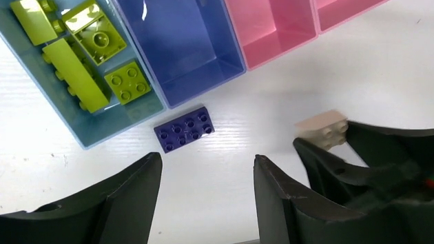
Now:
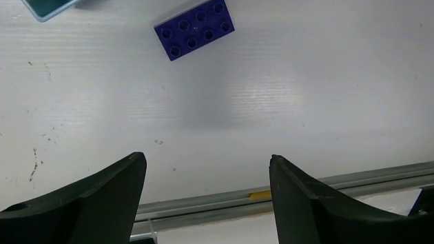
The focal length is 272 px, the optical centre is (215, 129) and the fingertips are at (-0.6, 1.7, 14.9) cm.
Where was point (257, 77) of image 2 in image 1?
[229, 161]
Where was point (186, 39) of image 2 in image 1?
[178, 139]
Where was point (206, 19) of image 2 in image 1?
[194, 126]
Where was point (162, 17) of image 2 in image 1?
[160, 122]
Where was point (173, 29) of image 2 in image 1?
[169, 132]
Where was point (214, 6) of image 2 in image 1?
[201, 117]
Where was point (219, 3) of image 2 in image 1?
[204, 115]
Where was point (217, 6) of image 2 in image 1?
[203, 117]
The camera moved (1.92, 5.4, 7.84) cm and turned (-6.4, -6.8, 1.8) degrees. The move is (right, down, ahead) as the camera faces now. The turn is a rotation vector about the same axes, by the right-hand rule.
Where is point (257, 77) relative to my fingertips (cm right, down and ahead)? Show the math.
In image 1: (229, 161)
Lens distortion: small
With the camera's turn undone = (229, 161) rotated by (6.4, 6.8, -1.8) degrees = (262, 130)
Shift in y = 130 − 77 = 53 px
Pixels from centre = 130 − 129 = 1 px
Depth = (focal length × move down − pixels from centre × move ahead) ÷ shift = (272 × 5.4 − 1 × 7.84) ÷ 53 = (1468.8 − 7.84) ÷ 53 = 1460.96 ÷ 53 = 27.6 cm
Right of the camera = (x − centre x) × depth ÷ focal length = (257 − 215) × 27.6 ÷ 272 = 4.3 cm
Down from the camera = (y − centre y) × depth ÷ focal length = (77 − 129) × 27.6 ÷ 272 = -5.3 cm
From the fingertips = (right, down, depth) − fingertips = (4.3, -5.3, 27.6) − (-0.6, 1.7, 14.9) = (4.9, -7.0, 12.7) cm
Between the fingers? no
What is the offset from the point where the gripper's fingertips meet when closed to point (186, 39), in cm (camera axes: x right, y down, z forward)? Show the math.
In image 1: (178, 139)
Lens distortion: small
With the camera's turn undone = (178, 139) rotated by (6.4, 6.8, -1.8) degrees = (210, 109)
Shift in y = 109 − 39 = 70 px
Pixels from centre = 109 − 129 = -20 px
Depth = (focal length × move down − pixels from centre × move ahead) ÷ shift = (272 × 5.4 − (-20) × 7.84) ÷ 70 = (1468.8 − (-156.8)) ÷ 70 = 1625.6 ÷ 70 = 23.2 cm
Right of the camera = (x − centre x) × depth ÷ focal length = (186 − 215) × 23.2 ÷ 272 = -2.5 cm
Down from the camera = (y − centre y) × depth ÷ focal length = (39 − 129) × 23.2 ÷ 272 = -7.7 cm
From the fingertips = (right, down, depth) − fingertips = (-2.5, -7.7, 23.2) − (-0.6, 1.7, 14.9) = (-1.9, -9.4, 8.3) cm
Between the fingers? no
